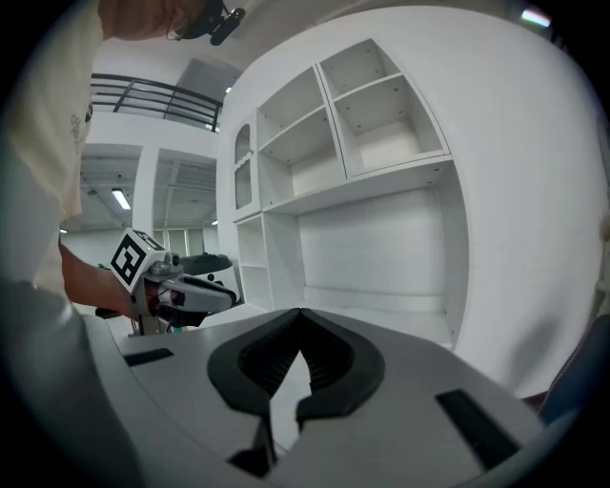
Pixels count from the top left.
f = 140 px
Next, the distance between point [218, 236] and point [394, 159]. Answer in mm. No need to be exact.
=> Point [218, 236] and point [394, 159] are 1903 millimeters apart.
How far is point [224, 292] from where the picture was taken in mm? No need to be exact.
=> Along the camera's viewing axis, point [224, 292] is 201 millimeters out.
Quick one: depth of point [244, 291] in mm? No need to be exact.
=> The camera is separated from point [244, 291] by 821 millimeters.
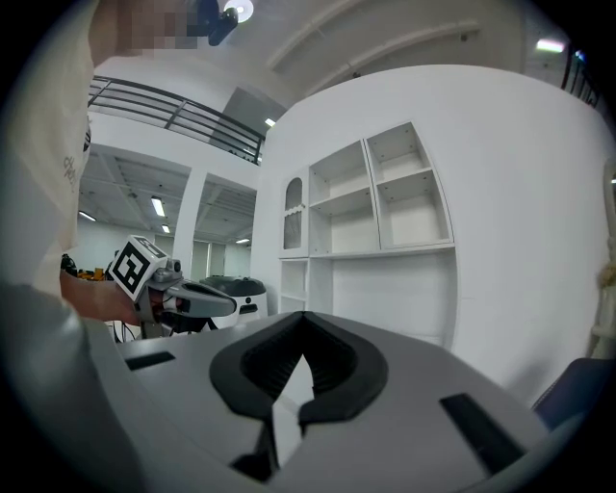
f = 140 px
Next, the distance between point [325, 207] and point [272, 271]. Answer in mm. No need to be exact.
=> Point [325, 207] and point [272, 271] are 955 millimeters apart.
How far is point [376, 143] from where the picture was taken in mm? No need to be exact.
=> Along the camera's viewing axis, point [376, 143] is 711 millimeters out.
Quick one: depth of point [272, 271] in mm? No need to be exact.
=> The camera is separated from point [272, 271] by 1545 millimeters.
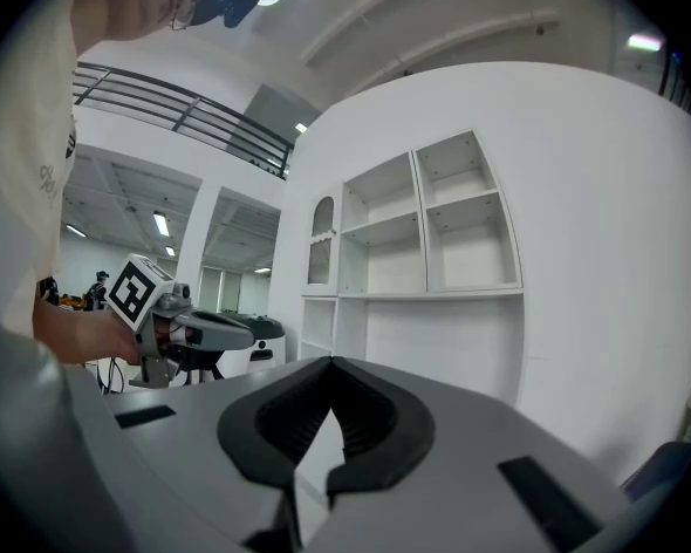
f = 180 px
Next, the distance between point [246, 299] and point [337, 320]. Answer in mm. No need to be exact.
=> Point [246, 299] and point [337, 320] are 6745 millimeters apart.
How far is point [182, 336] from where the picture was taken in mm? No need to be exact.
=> Along the camera's viewing axis, point [182, 336] is 162 millimeters out.
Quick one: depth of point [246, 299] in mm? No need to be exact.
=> The camera is separated from point [246, 299] by 6336 millimeters.
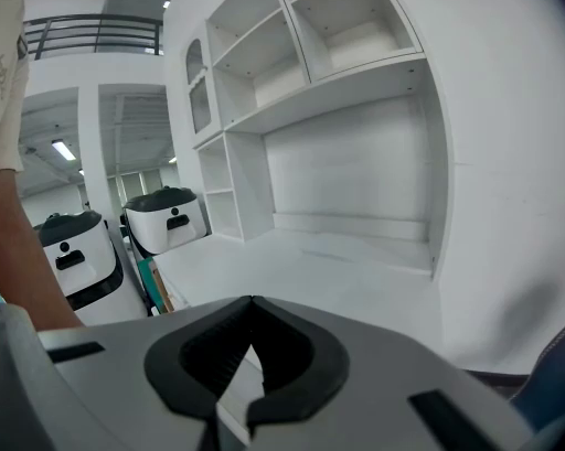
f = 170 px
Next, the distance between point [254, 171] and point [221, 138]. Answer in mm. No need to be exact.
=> Point [254, 171] and point [221, 138] are 221 millimeters apart.
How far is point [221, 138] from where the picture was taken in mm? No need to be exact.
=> Along the camera's viewing axis, point [221, 138] is 658 millimeters out.
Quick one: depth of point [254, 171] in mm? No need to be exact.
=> The camera is separated from point [254, 171] by 775 millimeters.
